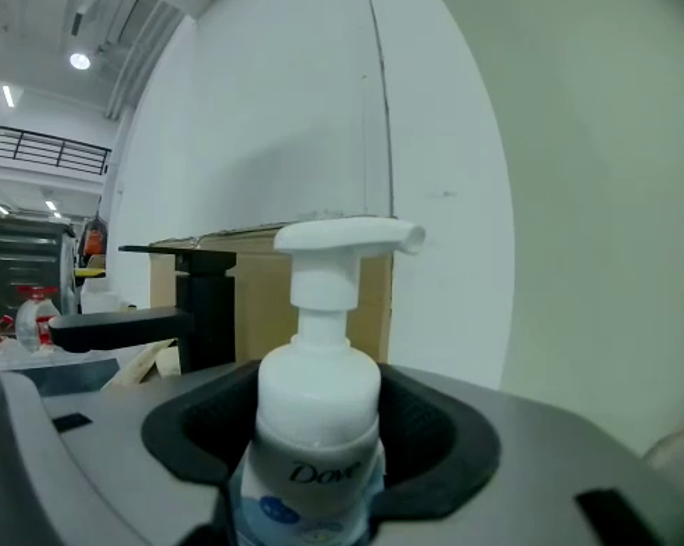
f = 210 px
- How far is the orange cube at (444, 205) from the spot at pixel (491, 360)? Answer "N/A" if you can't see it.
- N/A
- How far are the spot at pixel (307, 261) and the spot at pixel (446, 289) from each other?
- 12.0 centimetres
